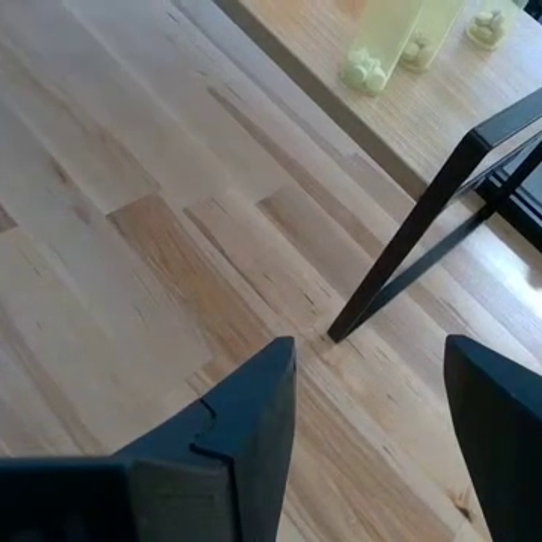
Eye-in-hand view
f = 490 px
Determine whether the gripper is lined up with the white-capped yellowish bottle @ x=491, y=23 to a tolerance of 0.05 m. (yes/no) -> no
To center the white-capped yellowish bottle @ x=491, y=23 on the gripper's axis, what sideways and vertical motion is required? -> right: 0.079 m / up: 0.092 m
